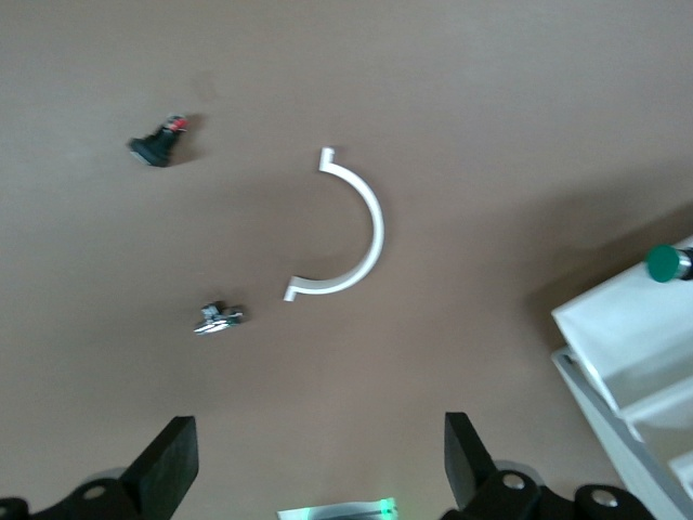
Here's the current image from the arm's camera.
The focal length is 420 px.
TCP to the green button cap seen at column 665, row 265 along tool axis: 10.2 in
the green button cap seen at column 665, row 265 in-plane gripper correction: Right by 12.9 in; up by 1.5 in
